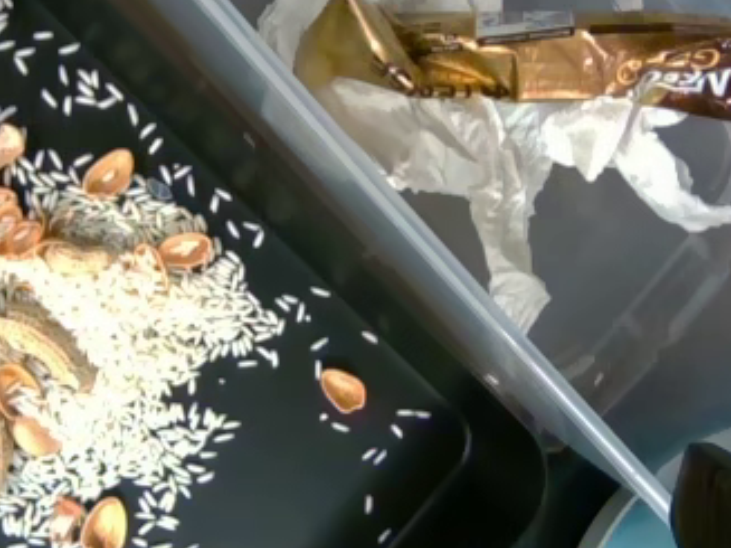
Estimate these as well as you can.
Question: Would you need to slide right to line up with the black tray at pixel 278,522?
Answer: no

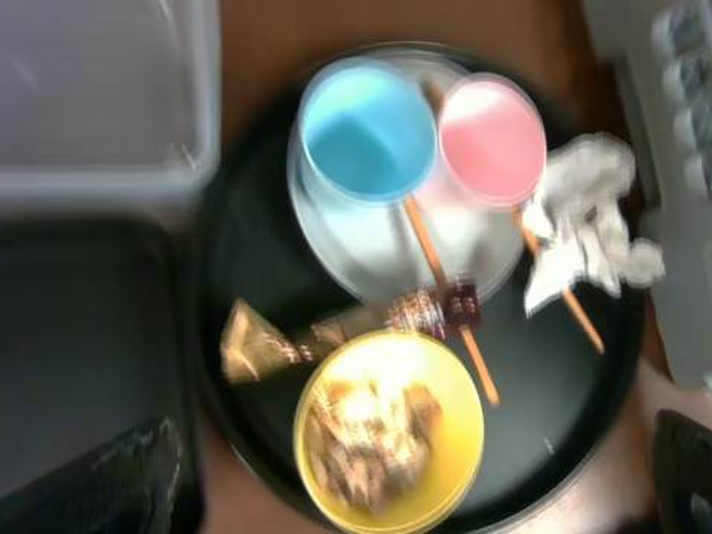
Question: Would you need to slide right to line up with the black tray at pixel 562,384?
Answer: yes

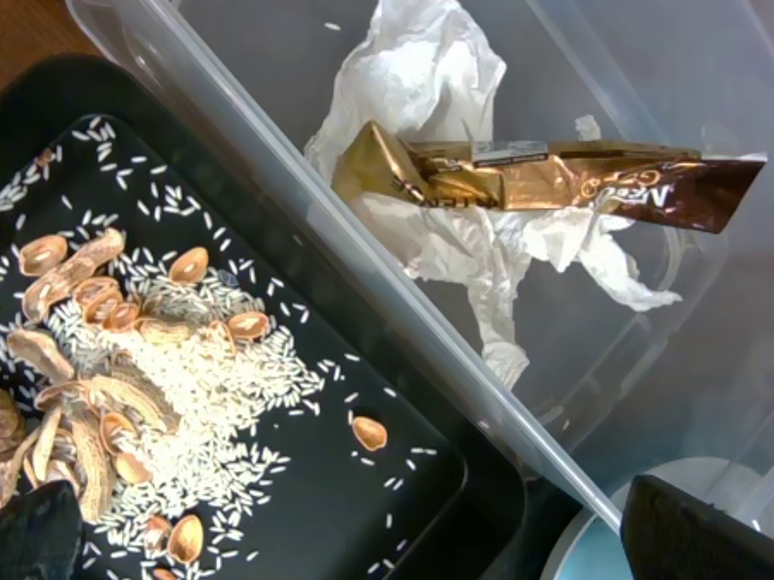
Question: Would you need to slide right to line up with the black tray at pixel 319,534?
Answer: no

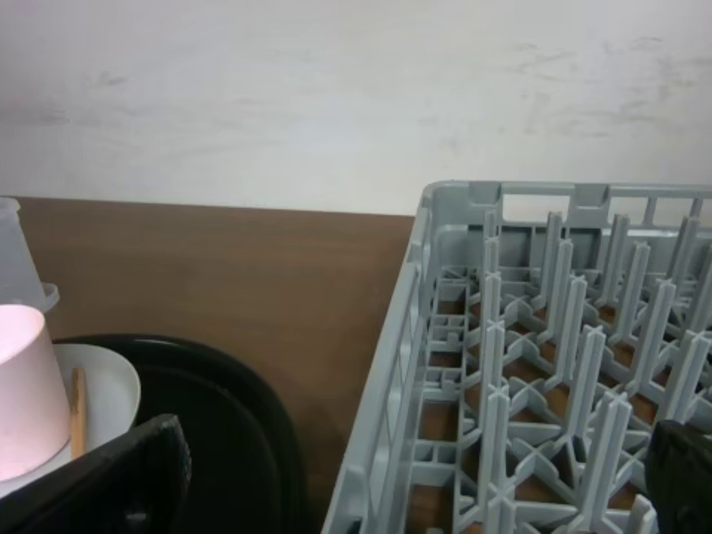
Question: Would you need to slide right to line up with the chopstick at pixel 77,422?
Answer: no

